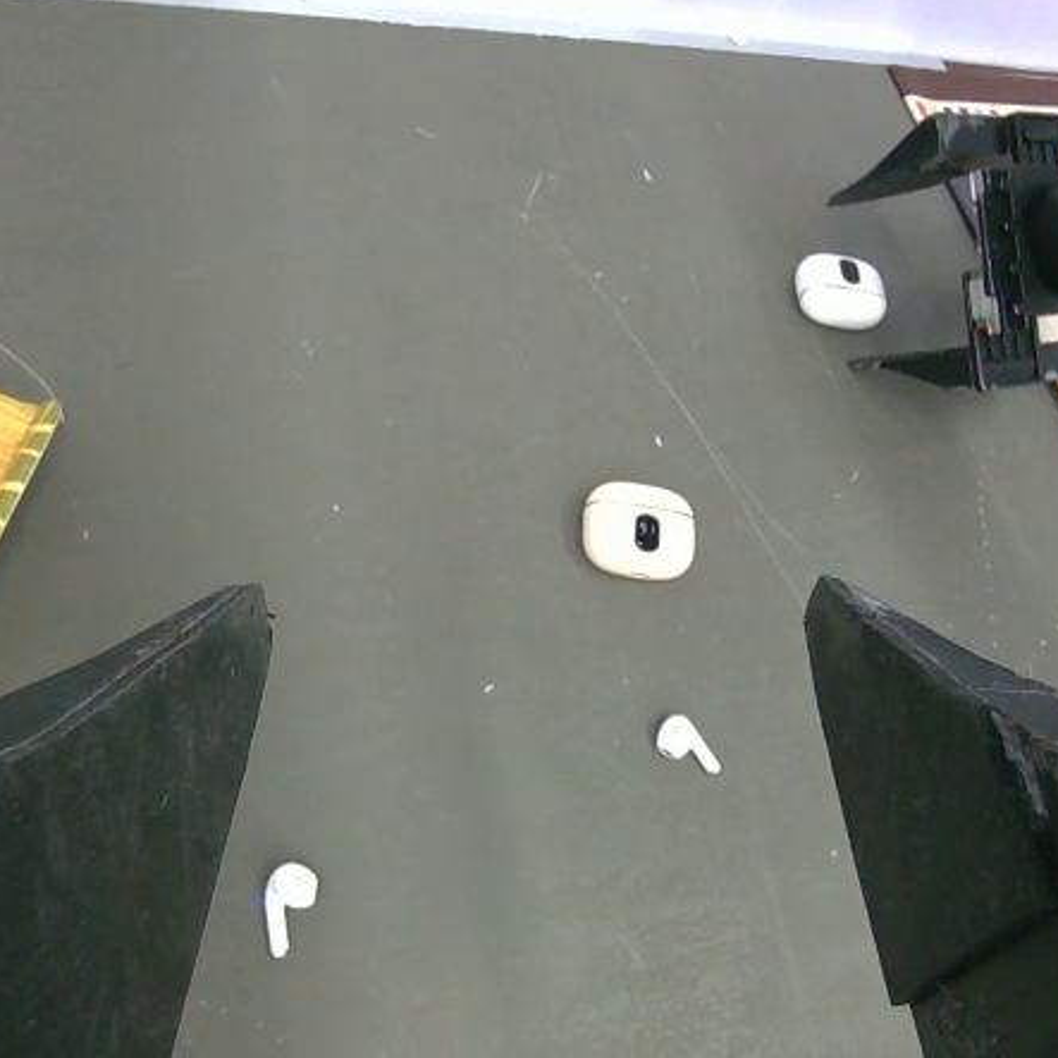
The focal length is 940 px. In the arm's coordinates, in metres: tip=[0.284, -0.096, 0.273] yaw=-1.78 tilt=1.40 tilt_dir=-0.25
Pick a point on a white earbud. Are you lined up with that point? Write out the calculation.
White earbud: at (294, 884)
Spot straight below the gripper: (380, 849)
Gap right in the image ≈ -0.031 m
Gap up in the image ≈ -0.015 m
Image right, in the arm's axes = (cos(yaw), sin(yaw)) = (cos(-1.78), sin(-1.78)) = (-0.208, -0.978)
Image up, in the arm's axes = (-sin(yaw), cos(yaw)) = (0.978, -0.208)
Move = gap right × image right + gap up × image up = -0.031 × (-0.208, -0.978) + (-0.015) × (0.978, -0.208) = (-0.008, 0.033) m
Target = tip + move = (0.284, -0.096) + (-0.008, 0.033) = (0.276, -0.063) m
Length of the move = √((-0.008)² + 0.033²) = 0.034 m
Lined up (within 0.02 m)? 0.034 ≥ 0.02, so no
